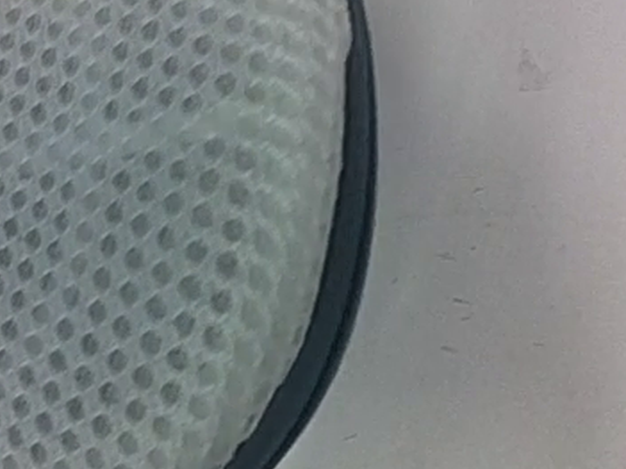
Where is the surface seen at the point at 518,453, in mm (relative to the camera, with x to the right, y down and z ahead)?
(76, 78, 204)

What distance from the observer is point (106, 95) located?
0.076 m

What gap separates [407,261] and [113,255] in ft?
0.561

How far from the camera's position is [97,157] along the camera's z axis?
7.5cm

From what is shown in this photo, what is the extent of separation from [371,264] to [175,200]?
6.56 inches

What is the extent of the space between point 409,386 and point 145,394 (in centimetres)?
16.4

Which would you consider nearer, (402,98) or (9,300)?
(9,300)

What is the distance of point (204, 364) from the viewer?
2.73 inches

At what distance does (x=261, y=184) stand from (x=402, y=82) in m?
0.196

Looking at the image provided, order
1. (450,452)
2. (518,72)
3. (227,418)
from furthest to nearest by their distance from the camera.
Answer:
(518,72)
(450,452)
(227,418)

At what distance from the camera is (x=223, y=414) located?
6.9 centimetres

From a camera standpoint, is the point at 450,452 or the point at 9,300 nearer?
the point at 9,300

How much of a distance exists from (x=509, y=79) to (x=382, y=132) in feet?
0.194

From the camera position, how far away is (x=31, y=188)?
74 mm

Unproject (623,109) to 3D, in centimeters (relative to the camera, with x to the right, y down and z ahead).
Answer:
(13.0, -5.1, 23.0)

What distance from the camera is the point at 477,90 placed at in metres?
0.245

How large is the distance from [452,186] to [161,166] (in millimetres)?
179

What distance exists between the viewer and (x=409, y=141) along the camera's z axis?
0.245 m

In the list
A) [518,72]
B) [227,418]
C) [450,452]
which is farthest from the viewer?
[518,72]

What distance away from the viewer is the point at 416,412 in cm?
21.6

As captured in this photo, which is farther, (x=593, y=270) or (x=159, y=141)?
(x=593, y=270)

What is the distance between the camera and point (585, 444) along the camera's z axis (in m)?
0.200

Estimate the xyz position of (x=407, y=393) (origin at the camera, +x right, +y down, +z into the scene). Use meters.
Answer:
(0.035, 0.058, 0.219)
